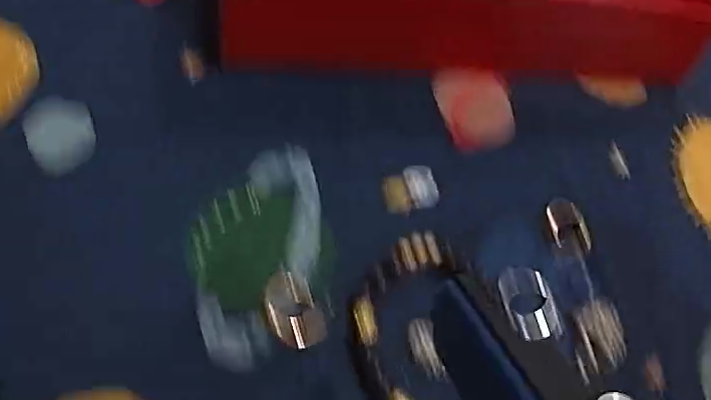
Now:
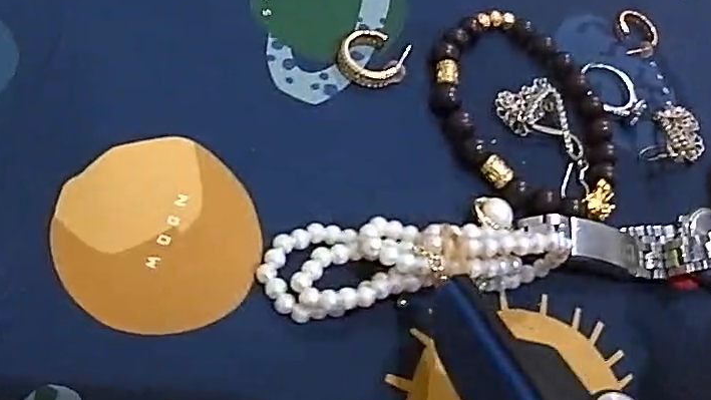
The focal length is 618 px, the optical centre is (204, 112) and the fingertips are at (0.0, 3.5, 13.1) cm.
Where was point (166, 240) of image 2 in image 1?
out of view
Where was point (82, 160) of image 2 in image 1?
out of view
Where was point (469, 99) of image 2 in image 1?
[385, 339]
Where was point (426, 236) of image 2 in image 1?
out of view
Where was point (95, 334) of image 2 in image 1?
out of view
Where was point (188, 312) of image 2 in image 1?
out of view
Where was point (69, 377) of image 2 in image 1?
out of view
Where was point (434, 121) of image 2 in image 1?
[349, 366]
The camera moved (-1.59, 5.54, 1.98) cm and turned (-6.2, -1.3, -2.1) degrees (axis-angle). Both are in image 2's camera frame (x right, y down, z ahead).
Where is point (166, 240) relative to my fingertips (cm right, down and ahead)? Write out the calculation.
Same point in image 1: out of view, so can't triangulate
Depth by eye ≈ 13.1 cm
Right of the camera = (x - centre x) * depth / focal length = (166 - 204) * 13.1 / 618 = -0.8 cm
Down from the camera = (y - centre y) * depth / focal length = (240 - 112) * 13.1 / 618 = 2.7 cm
Offset = (right, down, depth) - fingertips = (-0.8, 2.7, 13.1) - (0.0, 3.5, 13.1) = (-0.8, -0.8, 0.0) cm
Would closing now pinch that exact spot? yes
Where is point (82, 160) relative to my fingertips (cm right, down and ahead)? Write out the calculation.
Same point in image 1: out of view, so can't triangulate
Depth by eye ≈ 14.1 cm
Right of the camera = (x - centre x) * depth / focal length = (82 - 204) * 14.1 / 618 = -2.8 cm
Down from the camera = (y - centre y) * depth / focal length = (160 - 112) * 14.1 / 618 = 1.1 cm
Offset = (right, down, depth) - fingertips = (-2.8, 1.1, 14.1) - (0.0, 3.5, 13.1) = (-2.8, -2.4, 1.0) cm
Would closing now pinch that exact spot? no
